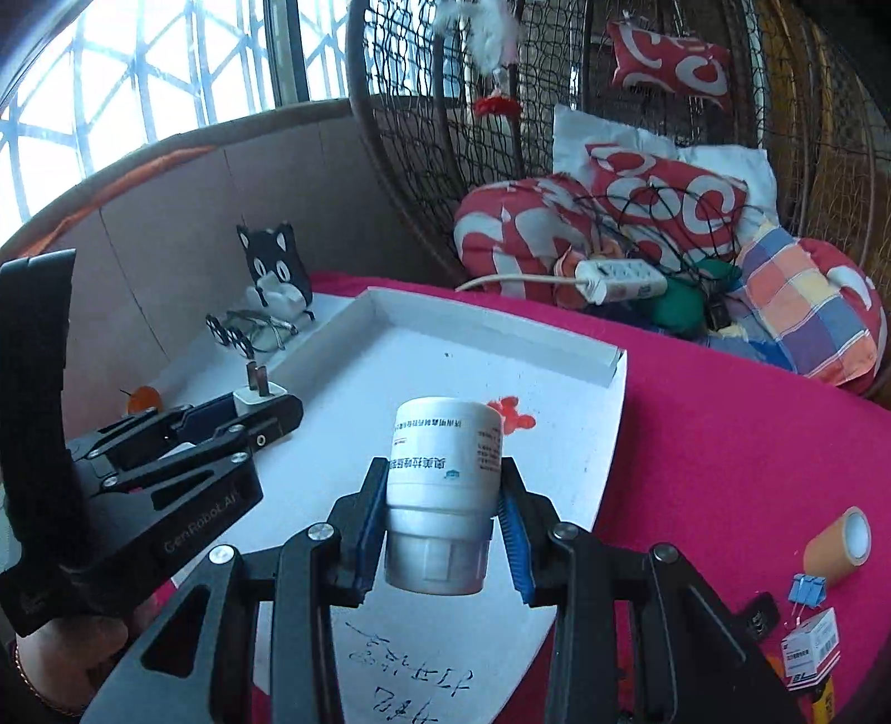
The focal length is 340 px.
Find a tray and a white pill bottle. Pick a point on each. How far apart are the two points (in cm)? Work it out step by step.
Tray: pixel (490, 340), depth: about 30.0 cm
White pill bottle: pixel (443, 490), depth: about 8.8 cm
Offset in the image plane: about 7.5 cm
Depth offset = 30.0 - 8.8 = 21.2 cm
Straight-line distance = sqrt(offset in the image plane^2 + depth offset^2) = sqrt(7.5^2 + 21.2^2) = 22.5 cm
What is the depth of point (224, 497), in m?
0.091
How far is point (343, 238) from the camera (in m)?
0.601
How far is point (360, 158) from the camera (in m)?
0.570
